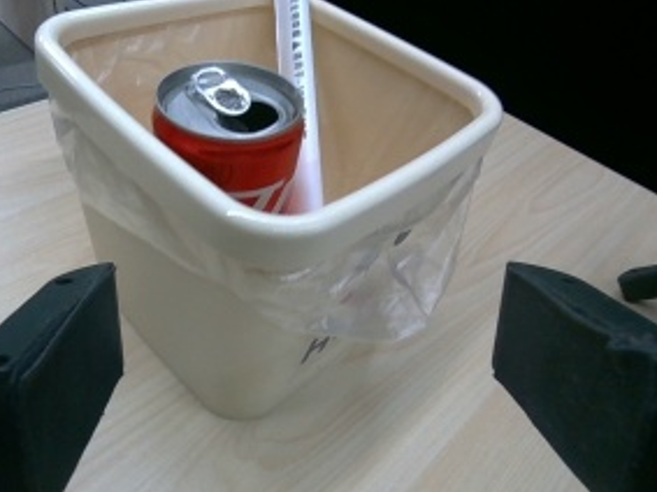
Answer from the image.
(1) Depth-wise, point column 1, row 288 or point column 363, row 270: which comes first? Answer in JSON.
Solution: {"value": "point column 363, row 270"}
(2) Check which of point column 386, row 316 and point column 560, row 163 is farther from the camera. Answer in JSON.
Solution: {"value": "point column 560, row 163"}
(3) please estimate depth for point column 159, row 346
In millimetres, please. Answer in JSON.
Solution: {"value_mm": 263}
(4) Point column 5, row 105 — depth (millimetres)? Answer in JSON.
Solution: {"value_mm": 1383}
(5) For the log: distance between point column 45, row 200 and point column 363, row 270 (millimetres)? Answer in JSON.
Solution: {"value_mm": 255}
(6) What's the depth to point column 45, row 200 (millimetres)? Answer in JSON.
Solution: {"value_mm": 332}
